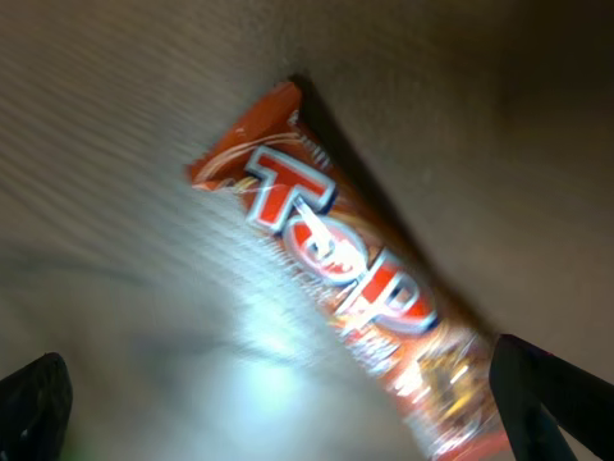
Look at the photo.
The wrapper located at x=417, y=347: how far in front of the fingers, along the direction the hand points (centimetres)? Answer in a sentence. Moving straight along its axis, the tool tip reaches the level of the wrapper located at x=417, y=347 after 5.8 cm.
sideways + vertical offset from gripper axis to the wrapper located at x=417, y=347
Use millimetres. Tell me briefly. The gripper should go 58 mm right and 40 mm down.
